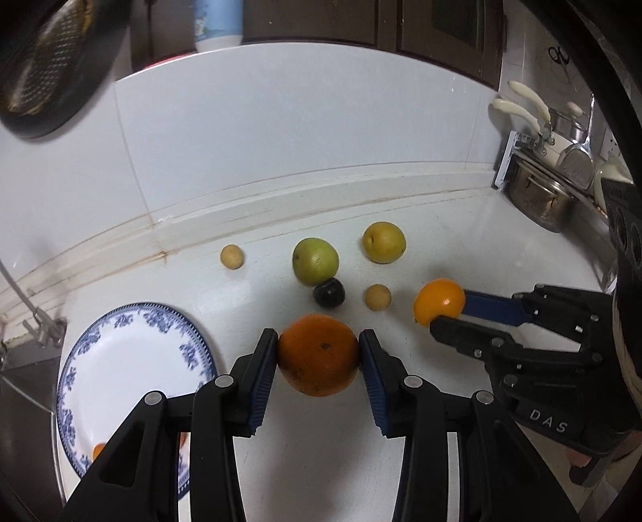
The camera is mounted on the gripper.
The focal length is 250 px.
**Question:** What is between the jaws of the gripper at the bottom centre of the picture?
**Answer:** An orange fruit

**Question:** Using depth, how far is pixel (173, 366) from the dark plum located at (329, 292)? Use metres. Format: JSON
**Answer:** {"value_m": 0.162}

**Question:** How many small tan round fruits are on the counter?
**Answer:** Two

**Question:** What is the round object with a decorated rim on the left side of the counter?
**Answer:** A white and blue plate

